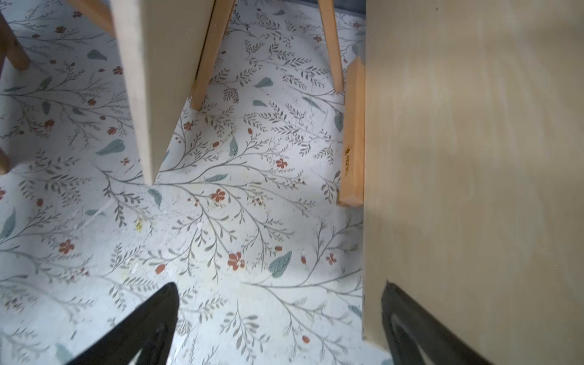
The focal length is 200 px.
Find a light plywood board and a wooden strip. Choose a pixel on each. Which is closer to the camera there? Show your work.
Light plywood board: at (473, 228), depth ≈ 13.0 cm
Wooden strip: at (353, 123), depth ≈ 24.6 cm
Comparison: 13.0 < 24.6
Answer: light plywood board
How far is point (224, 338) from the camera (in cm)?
20.6
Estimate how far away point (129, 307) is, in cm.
20.7
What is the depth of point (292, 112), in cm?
31.6
